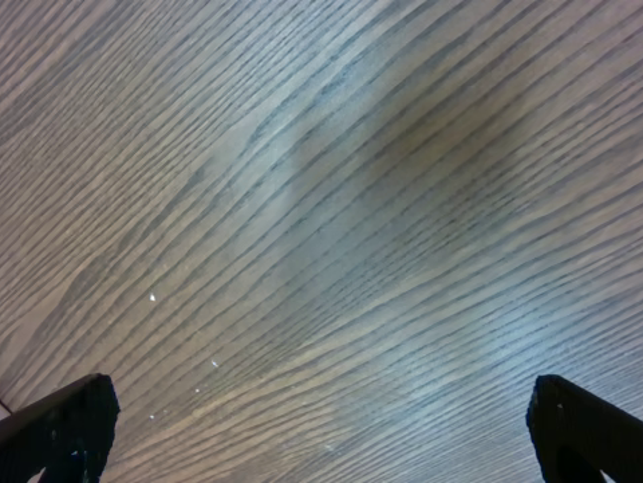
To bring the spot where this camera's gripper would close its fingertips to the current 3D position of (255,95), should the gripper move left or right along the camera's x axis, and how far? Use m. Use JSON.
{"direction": "left", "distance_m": 0.033}

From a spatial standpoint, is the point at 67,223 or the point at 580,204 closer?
the point at 580,204

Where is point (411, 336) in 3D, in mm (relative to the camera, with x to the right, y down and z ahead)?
(53, 56, 257)

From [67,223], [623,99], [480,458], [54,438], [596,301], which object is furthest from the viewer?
[480,458]

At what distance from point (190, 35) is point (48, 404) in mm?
193

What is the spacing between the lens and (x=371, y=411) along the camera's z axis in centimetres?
27.9

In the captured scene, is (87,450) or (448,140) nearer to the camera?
(87,450)

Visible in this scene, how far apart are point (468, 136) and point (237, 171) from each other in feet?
0.397

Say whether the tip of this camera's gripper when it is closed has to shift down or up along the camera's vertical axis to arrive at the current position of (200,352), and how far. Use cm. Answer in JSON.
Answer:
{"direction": "down", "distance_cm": 3.7}

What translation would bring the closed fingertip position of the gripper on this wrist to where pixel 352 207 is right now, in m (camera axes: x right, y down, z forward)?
(0.018, -0.053, 0.140)

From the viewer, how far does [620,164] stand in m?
0.212

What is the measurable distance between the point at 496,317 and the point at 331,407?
11.8 cm

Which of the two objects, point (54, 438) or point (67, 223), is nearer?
point (54, 438)

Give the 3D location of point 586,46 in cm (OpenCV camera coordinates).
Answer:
(12.0, -8.9, 19.7)

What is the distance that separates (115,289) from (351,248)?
0.151 metres

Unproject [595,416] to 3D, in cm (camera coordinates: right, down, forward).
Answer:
(4.6, 3.0, 7.3)

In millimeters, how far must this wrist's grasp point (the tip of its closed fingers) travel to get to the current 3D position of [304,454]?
232

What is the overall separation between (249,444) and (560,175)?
0.257 metres

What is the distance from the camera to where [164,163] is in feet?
0.787

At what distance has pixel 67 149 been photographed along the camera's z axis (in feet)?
0.801

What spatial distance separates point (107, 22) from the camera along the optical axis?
21.8 cm

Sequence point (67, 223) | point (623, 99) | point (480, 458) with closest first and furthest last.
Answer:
point (623, 99) → point (67, 223) → point (480, 458)

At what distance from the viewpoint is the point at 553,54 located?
0.199 metres

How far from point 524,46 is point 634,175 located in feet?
0.275

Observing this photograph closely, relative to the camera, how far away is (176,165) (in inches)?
9.44

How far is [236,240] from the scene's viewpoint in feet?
0.821

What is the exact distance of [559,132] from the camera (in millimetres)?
210
